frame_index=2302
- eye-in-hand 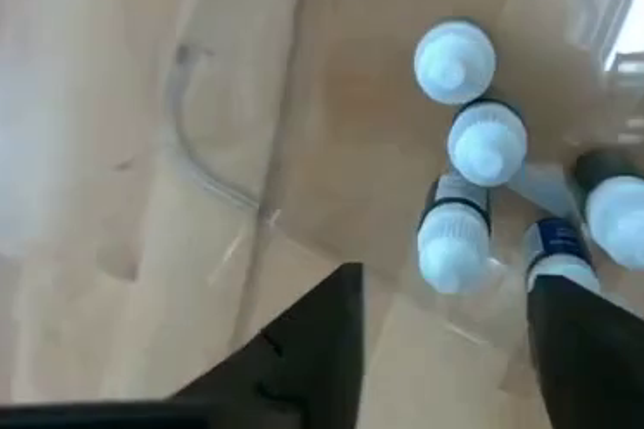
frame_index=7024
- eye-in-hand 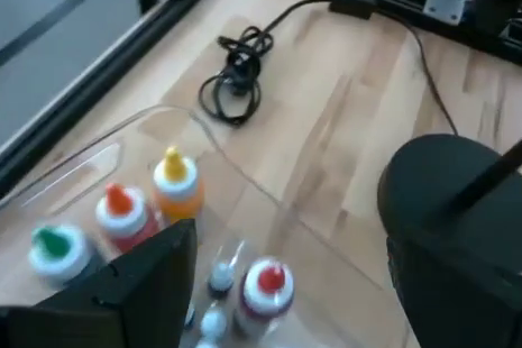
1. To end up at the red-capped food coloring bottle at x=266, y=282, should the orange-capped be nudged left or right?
Right
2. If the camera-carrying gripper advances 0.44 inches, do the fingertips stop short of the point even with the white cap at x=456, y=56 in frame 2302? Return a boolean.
True
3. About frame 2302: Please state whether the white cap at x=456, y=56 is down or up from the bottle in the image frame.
Up
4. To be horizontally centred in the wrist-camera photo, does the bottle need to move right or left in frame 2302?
Left
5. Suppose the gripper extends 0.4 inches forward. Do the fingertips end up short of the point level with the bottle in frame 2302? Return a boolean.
True
